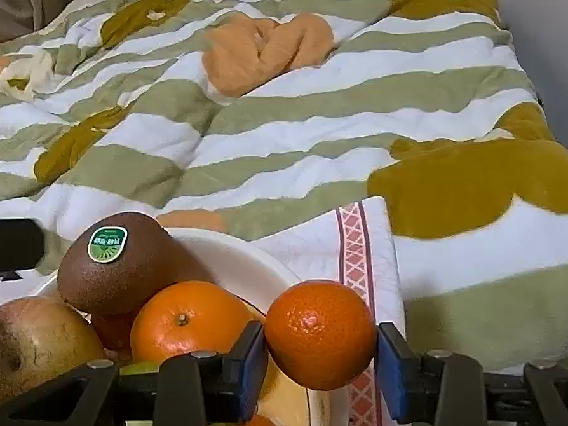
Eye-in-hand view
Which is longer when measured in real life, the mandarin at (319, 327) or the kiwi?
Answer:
the kiwi
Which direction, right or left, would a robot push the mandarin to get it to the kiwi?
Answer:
left
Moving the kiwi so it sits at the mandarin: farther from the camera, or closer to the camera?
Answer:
closer
